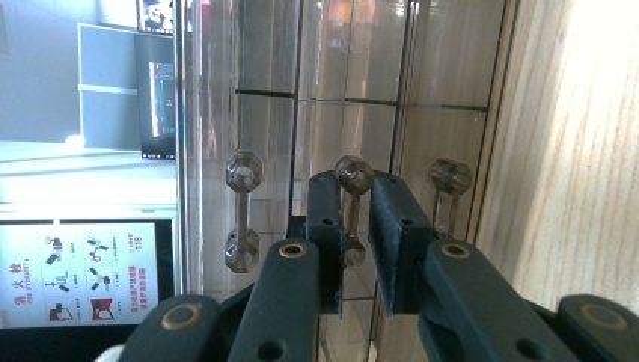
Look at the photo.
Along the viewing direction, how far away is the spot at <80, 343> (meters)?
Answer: 1.49 metres.
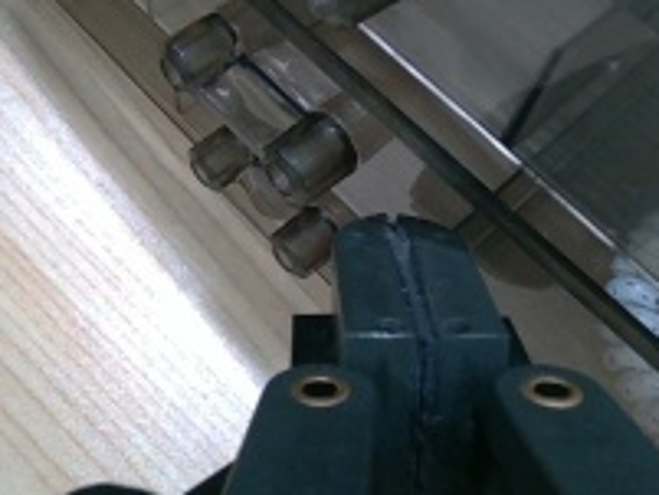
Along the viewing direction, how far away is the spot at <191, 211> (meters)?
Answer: 0.16 metres.
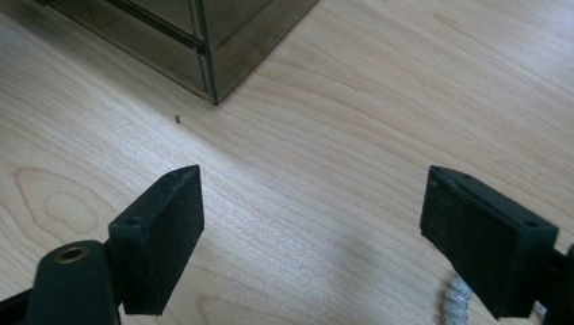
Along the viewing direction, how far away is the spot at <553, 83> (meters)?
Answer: 0.18 metres.
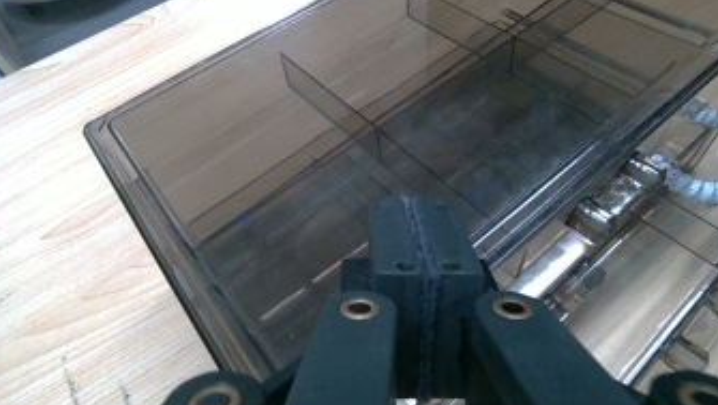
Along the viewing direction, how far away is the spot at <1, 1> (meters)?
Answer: 1.58 metres.
